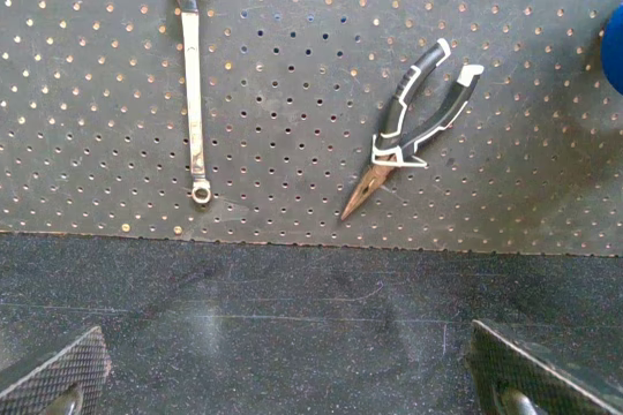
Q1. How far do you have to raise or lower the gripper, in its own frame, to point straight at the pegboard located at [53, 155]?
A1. Down 0.035 metres

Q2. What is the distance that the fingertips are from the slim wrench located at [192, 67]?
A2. 0.259 metres

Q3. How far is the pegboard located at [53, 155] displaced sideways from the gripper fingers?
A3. Left 0.225 metres

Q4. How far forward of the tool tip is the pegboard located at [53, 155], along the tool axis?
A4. 0.245 metres

